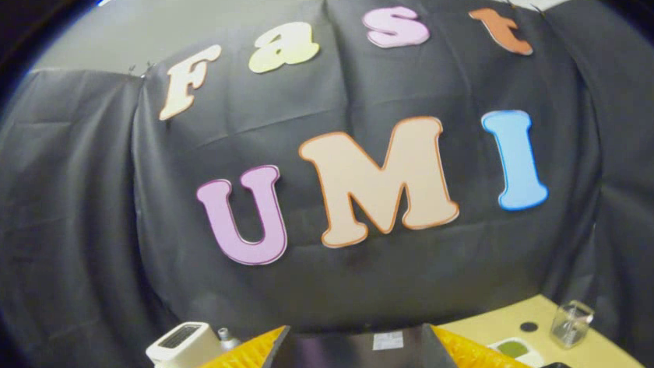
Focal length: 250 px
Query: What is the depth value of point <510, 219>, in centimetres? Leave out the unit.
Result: 54.6
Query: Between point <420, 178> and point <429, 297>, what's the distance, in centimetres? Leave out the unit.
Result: 36.7
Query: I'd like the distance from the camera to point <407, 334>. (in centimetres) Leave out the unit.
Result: 32.5
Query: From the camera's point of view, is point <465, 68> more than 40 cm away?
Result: yes
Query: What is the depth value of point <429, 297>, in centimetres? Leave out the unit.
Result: 57.8
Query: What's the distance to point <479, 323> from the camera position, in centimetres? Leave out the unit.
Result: 49.3
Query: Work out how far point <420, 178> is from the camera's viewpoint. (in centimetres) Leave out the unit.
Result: 59.5
